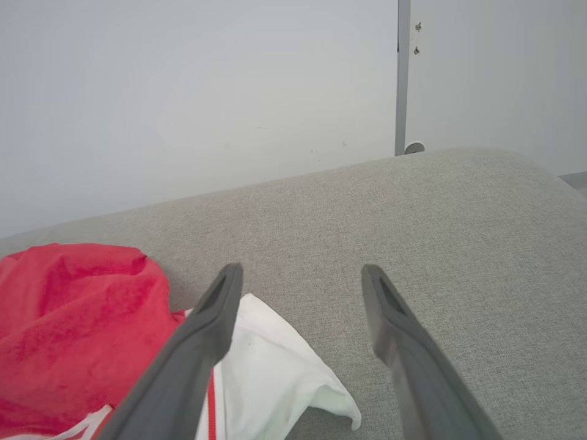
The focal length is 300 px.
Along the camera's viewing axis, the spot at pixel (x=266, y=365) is 18 centimeters out.
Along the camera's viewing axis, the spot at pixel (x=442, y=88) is 57 centimeters out.
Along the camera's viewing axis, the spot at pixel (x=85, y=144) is 55 centimeters out.
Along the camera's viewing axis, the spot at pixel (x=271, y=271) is 29 centimeters out.
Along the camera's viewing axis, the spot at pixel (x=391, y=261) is 28 centimeters out.
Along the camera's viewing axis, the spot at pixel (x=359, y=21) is 47 centimeters out.
